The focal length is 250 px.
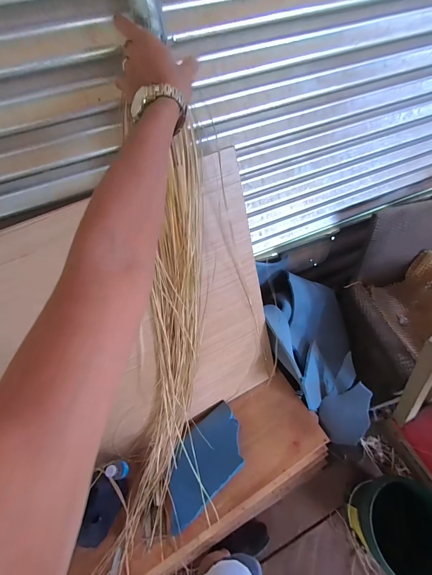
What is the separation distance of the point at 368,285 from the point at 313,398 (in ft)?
1.829

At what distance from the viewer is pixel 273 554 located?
1.020m

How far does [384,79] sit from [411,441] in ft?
3.860

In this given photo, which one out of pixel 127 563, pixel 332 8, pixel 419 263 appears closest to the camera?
pixel 332 8

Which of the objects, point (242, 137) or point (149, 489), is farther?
point (149, 489)

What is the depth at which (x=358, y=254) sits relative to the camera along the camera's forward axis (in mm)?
1157

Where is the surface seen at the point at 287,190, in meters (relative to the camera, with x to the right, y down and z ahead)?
(0.230, -0.311, 0.814)

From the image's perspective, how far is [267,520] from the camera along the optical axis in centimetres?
106.7

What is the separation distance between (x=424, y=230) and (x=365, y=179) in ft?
1.307

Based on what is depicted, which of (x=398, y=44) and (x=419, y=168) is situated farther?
(x=419, y=168)

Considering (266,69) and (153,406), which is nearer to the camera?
(266,69)

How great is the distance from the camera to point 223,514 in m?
0.886

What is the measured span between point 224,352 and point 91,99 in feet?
2.562

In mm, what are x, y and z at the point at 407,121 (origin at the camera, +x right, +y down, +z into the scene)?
(602, -524, 799)

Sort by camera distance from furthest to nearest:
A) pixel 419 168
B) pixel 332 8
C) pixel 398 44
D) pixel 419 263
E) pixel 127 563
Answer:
1. pixel 419 263
2. pixel 419 168
3. pixel 127 563
4. pixel 398 44
5. pixel 332 8

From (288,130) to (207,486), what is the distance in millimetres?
1154

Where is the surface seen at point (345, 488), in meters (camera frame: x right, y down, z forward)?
(0.573, 0.886, 1.120)

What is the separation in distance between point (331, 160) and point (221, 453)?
1.079 metres

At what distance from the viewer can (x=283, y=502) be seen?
43.29 inches

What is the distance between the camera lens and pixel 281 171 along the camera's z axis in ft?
2.444

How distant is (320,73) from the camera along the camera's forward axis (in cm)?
57.2

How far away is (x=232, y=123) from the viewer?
58.4 cm

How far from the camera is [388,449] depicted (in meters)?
1.256
